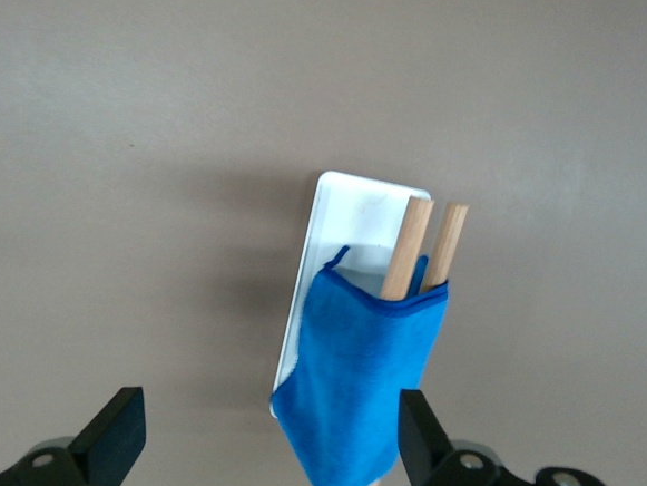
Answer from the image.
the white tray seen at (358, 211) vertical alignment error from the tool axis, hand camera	Up by 79 mm.
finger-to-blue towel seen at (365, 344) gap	127 mm.
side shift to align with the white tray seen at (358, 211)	Right by 63 mm.
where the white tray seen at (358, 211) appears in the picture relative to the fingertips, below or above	Above.
